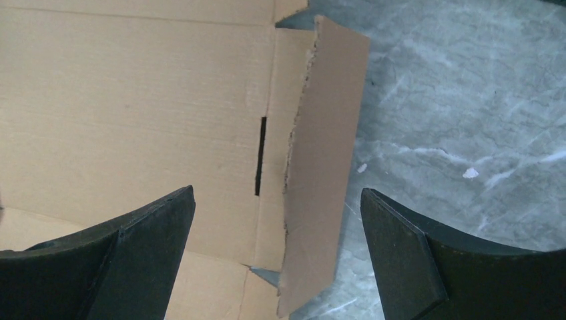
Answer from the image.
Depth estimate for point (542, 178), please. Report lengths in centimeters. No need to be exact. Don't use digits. twenty centimetres
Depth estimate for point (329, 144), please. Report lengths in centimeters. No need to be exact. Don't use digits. eighteen centimetres
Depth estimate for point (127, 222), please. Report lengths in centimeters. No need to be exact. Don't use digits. ten centimetres
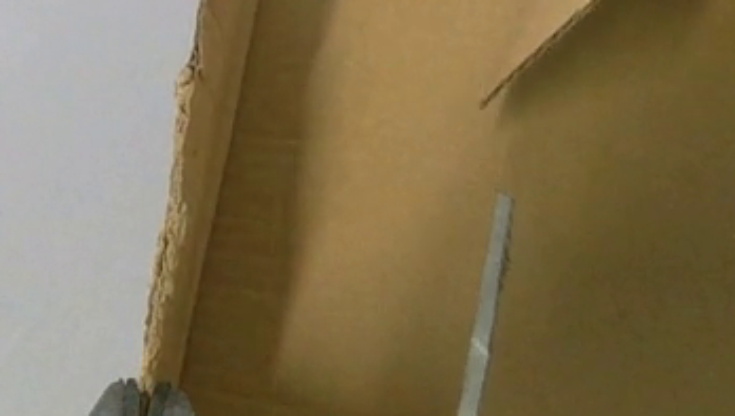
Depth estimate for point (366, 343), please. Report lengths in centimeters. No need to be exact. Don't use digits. twenty centimetres
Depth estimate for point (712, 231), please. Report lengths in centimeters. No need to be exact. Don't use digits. twenty-one centimetres
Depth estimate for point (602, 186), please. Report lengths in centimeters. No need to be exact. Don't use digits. twenty-one centimetres
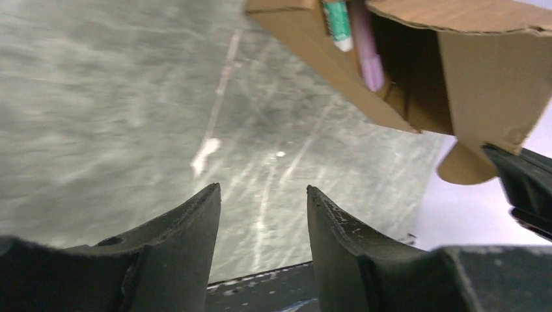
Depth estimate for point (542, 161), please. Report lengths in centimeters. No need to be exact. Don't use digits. twenty-three centimetres
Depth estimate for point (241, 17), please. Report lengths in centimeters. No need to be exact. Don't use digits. twenty centimetres
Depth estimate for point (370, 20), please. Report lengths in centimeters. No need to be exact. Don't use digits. twenty-nine centimetres
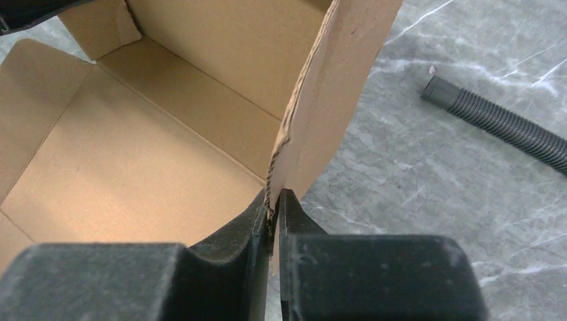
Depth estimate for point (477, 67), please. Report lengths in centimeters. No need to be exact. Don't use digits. twenty-nine centimetres
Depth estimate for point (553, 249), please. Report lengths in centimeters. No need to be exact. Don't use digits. twenty-six centimetres
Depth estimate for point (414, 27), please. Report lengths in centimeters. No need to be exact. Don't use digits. thirty centimetres
